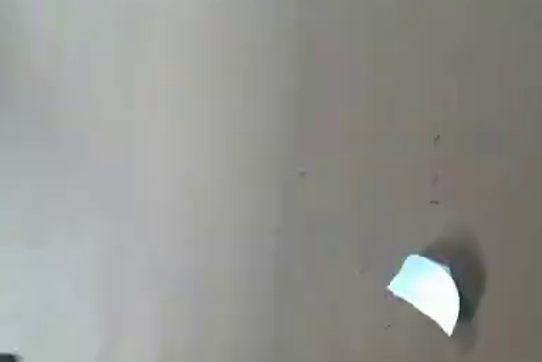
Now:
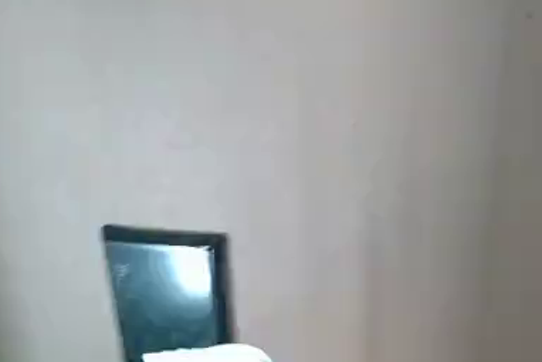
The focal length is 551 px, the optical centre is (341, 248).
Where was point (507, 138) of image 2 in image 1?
[285, 272]
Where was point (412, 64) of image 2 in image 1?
[206, 205]
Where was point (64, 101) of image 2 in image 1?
out of view
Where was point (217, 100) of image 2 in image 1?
[26, 223]
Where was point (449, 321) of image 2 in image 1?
out of view
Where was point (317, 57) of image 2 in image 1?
[123, 193]
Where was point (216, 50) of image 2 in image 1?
[30, 179]
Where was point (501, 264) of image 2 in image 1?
out of view
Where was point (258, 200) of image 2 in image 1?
[56, 321]
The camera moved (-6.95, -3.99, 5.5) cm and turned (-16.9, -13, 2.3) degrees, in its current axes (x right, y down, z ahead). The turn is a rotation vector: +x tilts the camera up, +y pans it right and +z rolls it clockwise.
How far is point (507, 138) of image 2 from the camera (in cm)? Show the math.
Same point in image 1: (285, 272)
Lens distortion: small
With the camera's turn undone = (285, 272) rotated by (16.9, 13, -2.3) degrees = (409, 105)
Shift in x = 409 - 507 = -98 px
Pixels from centre = 409 - 341 = 68 px
Depth = (focal length * move right - pixels from centre * move ahead) / shift = (551 * (-6.95) - 68 * 5.5) / (-98) = (-3829.45 - 374) / (-98) = -4203.45 / (-98) = 42.9 cm
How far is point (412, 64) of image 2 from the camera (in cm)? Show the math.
Same point in image 1: (206, 205)
Lens distortion: small
With the camera's turn undone = (206, 205) rotated by (16.9, 13, -2.3) degrees = (325, 39)
Shift in x = 325 - 412 = -87 px
Pixels from centre = 325 - 341 = -16 px
Depth = (focal length * move right - pixels from centre * move ahead) / shift = (551 * (-6.95) - (-16) * 5.5) / (-87) = (-3829.45 - (-88)) / (-87) = -3741.45 / (-87) = 43.0 cm
